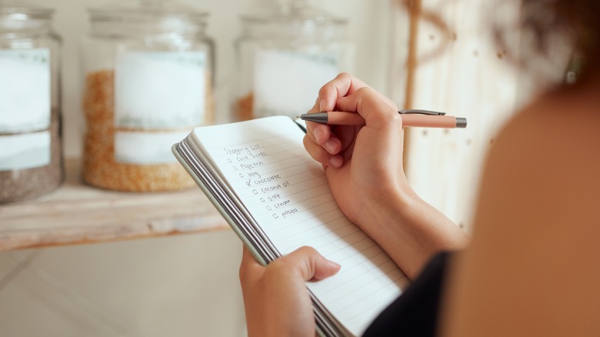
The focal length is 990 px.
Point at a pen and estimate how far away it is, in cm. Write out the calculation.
Position in the image: (407, 118)
Endpoints: (299, 117), (465, 120)
Size in pixels = sqrt((465 - 299)^2 + (120 - 117)^2) = 166 px
Actual size ≈ 14.3 cm
Distance = focal length * actual size / size in pixels = 990 * 14.3 / 166 = 85.3 cm
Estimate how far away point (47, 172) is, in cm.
102.0
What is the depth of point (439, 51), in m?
1.19
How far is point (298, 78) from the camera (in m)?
1.09
